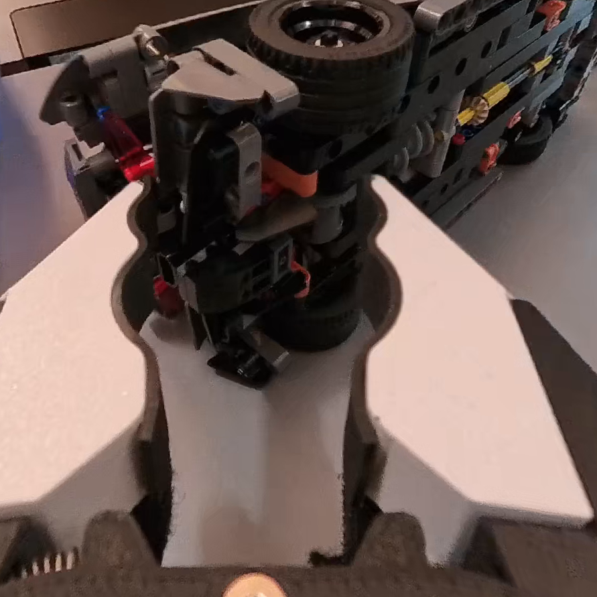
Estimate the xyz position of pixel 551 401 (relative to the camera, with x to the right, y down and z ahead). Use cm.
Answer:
(3.4, 1.3, 7.9)

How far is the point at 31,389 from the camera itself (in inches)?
2.95

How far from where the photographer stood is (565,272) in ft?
0.814

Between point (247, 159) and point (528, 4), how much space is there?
0.131 m

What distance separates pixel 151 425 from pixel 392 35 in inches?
4.27

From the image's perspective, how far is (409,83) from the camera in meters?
0.155

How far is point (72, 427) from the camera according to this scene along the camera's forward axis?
0.071m

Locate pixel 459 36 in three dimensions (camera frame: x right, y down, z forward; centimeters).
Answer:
(4.9, -8.0, 15.9)

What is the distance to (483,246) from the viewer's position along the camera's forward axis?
0.842 ft

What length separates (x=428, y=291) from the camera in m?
0.096

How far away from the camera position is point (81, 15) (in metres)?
0.407

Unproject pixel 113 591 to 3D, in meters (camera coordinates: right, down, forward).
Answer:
(-0.017, 0.027, 0.053)

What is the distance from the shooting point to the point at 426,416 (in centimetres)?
7.5

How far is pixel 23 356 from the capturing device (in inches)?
3.12
